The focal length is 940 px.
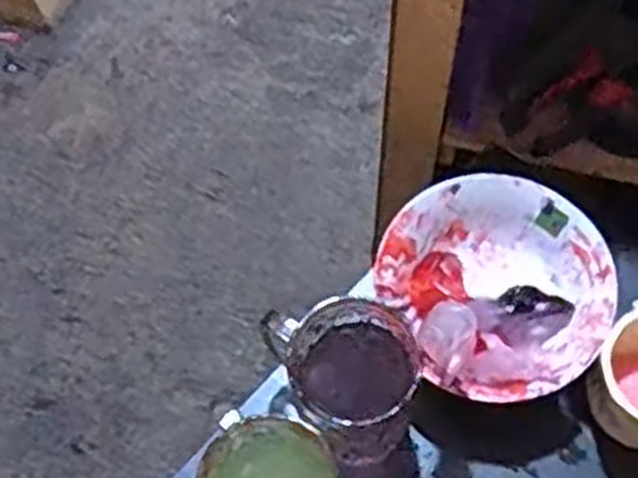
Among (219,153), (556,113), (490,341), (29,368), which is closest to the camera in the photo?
(490,341)

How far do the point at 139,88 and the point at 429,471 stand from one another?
1.157m

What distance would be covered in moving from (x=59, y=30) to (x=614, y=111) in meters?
1.177

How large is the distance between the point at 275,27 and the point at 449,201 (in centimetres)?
108.3

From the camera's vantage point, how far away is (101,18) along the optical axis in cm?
167.2

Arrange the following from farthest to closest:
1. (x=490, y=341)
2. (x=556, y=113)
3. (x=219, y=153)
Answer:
(x=219, y=153) > (x=556, y=113) > (x=490, y=341)

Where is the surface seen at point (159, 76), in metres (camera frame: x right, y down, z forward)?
(-0.272, -0.278, 1.633)

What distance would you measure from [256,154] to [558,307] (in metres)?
0.983

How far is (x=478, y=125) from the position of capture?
0.745 m

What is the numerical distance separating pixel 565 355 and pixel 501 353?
0.046 m

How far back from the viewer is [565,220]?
636 millimetres

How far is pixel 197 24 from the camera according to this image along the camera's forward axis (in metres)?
1.668

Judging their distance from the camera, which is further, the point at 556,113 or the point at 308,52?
the point at 308,52

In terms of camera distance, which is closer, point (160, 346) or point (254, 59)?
point (160, 346)

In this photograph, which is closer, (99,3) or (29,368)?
(29,368)

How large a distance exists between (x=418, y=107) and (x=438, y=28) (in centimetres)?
7.9

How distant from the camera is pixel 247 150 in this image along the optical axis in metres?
1.560

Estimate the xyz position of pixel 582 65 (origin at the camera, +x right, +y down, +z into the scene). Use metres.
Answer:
(0.216, -0.142, 0.759)

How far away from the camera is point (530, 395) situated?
1.906ft

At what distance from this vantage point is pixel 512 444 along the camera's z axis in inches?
24.39

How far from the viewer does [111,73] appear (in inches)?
64.40

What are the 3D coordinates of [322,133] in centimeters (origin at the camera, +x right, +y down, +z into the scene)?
(0.6, -17.4, 155.8)

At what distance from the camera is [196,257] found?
4.915 feet
